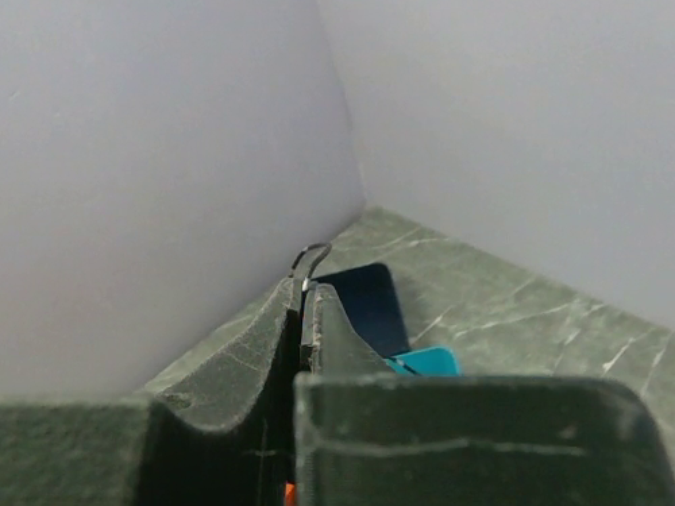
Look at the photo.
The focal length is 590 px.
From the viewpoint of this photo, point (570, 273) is 0.82 metres away.
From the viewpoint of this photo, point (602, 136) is 0.66 metres away.
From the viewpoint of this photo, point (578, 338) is 0.76 metres away.
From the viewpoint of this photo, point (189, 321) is 0.94 metres away.
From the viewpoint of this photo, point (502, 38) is 0.68 metres away.
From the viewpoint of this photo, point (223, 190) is 0.90 metres away.
